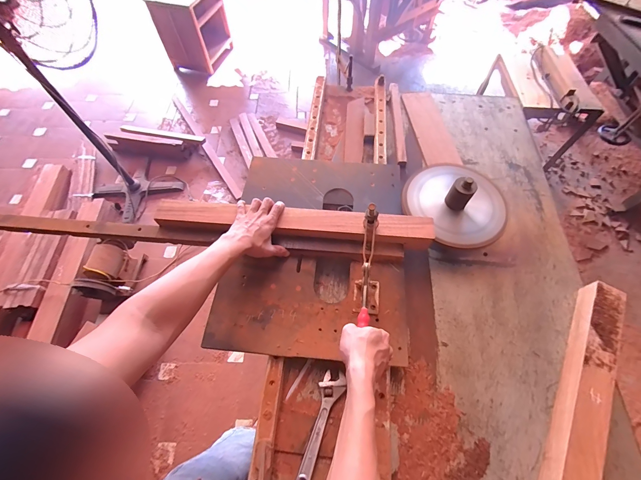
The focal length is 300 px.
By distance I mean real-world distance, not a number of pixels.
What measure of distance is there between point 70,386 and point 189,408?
1211 millimetres

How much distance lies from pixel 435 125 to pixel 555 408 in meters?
0.783

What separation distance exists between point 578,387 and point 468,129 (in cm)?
72.4

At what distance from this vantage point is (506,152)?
0.875 m

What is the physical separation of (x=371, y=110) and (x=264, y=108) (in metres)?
1.545

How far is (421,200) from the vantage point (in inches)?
27.81

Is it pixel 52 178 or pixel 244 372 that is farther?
pixel 52 178

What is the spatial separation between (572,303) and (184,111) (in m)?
2.422

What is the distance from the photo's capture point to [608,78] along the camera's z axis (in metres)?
1.683

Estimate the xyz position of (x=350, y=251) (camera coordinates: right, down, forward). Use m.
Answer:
(0.064, 0.024, 0.643)

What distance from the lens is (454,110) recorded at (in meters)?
0.978

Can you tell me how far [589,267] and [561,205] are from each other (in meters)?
0.406

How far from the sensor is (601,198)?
172.8 cm

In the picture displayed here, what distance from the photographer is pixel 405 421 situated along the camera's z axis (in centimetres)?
55.5

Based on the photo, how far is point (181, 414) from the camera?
1.235 metres

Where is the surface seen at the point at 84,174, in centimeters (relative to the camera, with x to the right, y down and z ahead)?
(-142.5, -39.3, 178.2)

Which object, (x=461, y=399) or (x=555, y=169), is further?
(x=555, y=169)

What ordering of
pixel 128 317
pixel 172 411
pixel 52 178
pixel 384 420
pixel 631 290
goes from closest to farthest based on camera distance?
pixel 128 317, pixel 384 420, pixel 172 411, pixel 631 290, pixel 52 178

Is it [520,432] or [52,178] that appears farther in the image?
[52,178]

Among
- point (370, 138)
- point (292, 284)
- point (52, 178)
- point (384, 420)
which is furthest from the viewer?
point (52, 178)

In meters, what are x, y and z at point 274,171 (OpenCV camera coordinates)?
(-0.123, -0.183, 0.788)

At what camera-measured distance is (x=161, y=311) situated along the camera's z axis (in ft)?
1.181

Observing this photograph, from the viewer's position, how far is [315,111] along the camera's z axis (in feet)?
3.133
